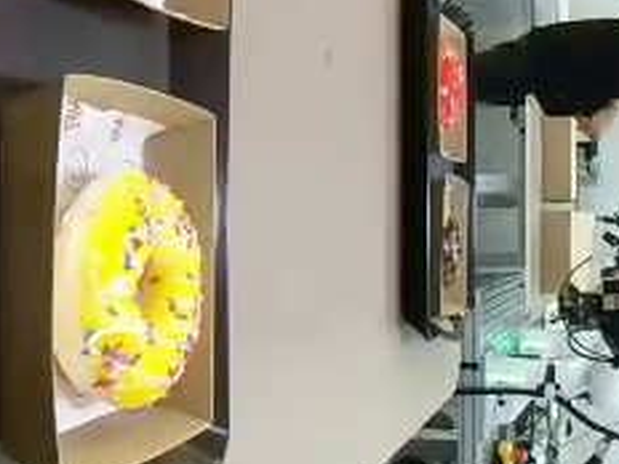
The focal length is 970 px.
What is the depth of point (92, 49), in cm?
40.1
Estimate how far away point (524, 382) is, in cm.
282.7
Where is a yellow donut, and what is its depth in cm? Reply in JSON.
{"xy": [129, 265], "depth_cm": 37.3}
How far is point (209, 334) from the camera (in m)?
0.454
